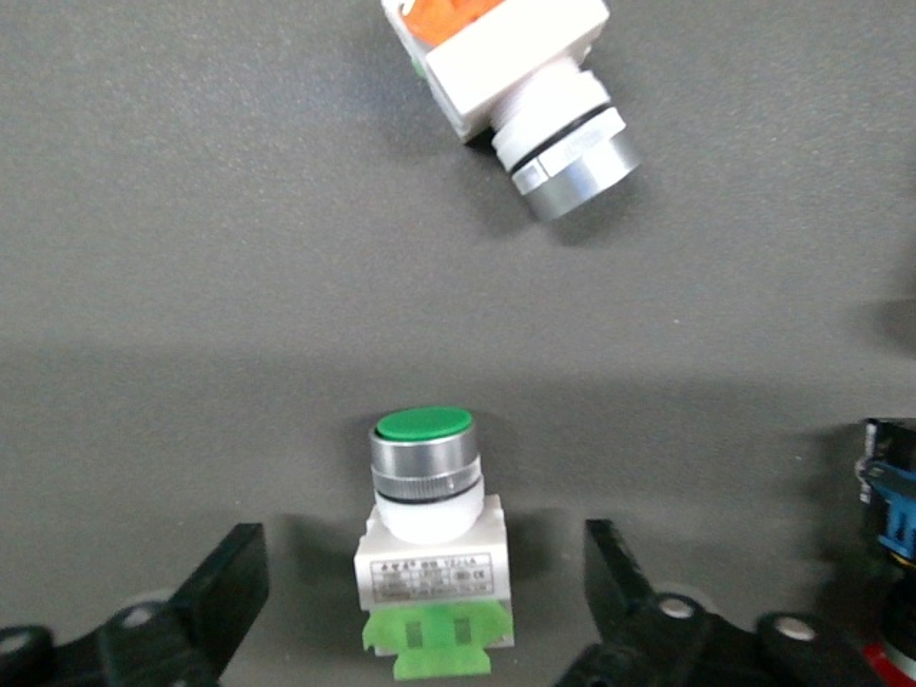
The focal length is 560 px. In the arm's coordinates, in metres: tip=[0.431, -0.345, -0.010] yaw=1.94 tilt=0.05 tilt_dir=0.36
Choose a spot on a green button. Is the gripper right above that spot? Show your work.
Green button: at (425, 550)
Spot straight below the gripper: (427, 559)
Offset right in the image ≈ 0.002 m
Offset up in the image ≈ 0.019 m
Image right, in the arm's axes = (cos(yaw), sin(yaw)) = (cos(1.94), sin(1.94)) = (-0.361, 0.933)
Image up, in the arm's axes = (-sin(yaw), cos(yaw)) = (-0.933, -0.361)
Move = offset right × image right + offset up × image up = 0.002 × (-0.361, 0.933) + 0.019 × (-0.933, -0.361) = (-0.018, -0.005) m
Goal = tip + move = (0.431, -0.345) + (-0.018, -0.005) = (0.413, -0.350) m
Distance to move = √((-0.018)² + (-0.005)²) = 0.019 m
Lined up (within 0.02 m)? 0.019 < 0.02, so yes
